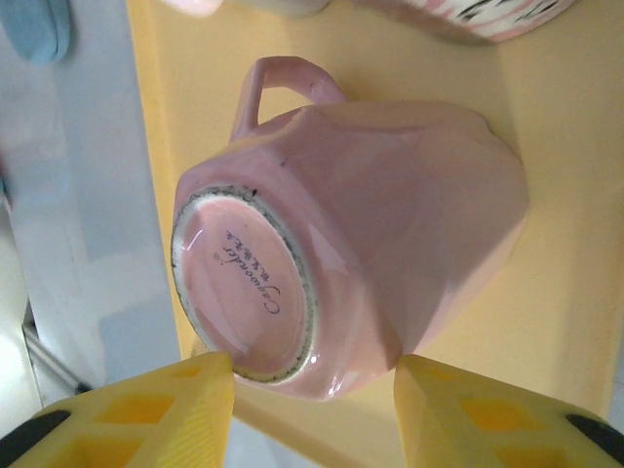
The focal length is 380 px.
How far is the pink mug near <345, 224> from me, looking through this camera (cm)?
Measured from the camera, the pink mug near <345, 224> is 7.3 centimeters away.
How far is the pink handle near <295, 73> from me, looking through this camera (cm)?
Measured from the camera, the pink handle near <295, 73> is 13.9 centimeters away.
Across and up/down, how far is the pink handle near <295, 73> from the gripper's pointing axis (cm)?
To line the gripper up with the pink handle near <295, 73> in its own frame, it should move 0.7 centimeters left and 6.2 centimeters up.
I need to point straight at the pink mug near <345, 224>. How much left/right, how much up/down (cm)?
To line the gripper up with the pink mug near <345, 224>, it should move 0.5 centimeters right and 4.1 centimeters up.
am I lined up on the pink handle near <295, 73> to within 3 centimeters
no
